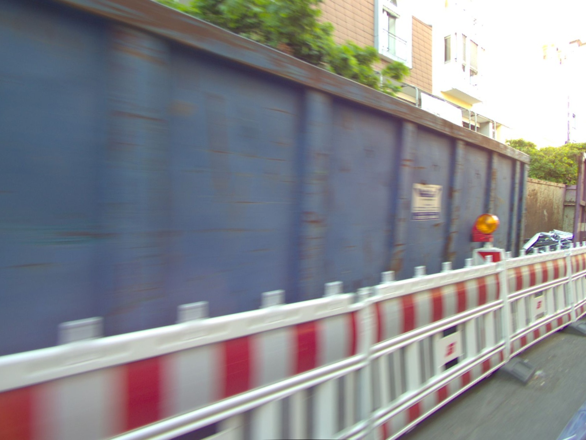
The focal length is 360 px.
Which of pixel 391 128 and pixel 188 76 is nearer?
pixel 188 76

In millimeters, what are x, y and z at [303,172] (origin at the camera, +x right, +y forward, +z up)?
(54, 1886, 240)

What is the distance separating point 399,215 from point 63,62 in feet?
7.30

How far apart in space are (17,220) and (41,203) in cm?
9

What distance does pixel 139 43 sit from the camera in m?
1.29

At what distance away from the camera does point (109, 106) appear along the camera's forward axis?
51.3 inches

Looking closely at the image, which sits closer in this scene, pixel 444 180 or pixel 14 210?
pixel 14 210

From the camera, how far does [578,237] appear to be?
5951 mm

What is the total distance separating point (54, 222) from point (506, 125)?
28255 mm

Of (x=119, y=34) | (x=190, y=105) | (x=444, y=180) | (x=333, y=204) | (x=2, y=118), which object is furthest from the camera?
(x=444, y=180)

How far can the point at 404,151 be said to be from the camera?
2718 mm

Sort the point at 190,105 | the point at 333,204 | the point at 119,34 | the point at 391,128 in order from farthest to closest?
the point at 391,128 > the point at 333,204 > the point at 190,105 > the point at 119,34

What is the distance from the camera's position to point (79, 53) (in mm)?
1256

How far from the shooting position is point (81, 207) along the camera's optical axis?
4.39 feet

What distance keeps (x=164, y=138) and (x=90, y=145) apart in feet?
0.92

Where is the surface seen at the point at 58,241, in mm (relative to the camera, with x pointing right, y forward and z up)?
(-813, 1302, -72)

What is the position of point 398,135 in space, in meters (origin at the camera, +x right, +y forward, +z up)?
(0.79, 2.69, 0.61)

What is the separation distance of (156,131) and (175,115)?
0.42 ft

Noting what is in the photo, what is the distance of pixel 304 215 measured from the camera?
1.95 m

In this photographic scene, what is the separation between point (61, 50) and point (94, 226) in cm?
60

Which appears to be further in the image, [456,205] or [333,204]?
[456,205]

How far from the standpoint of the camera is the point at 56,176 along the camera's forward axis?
1.30 meters

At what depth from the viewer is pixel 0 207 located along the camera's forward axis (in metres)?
1.21
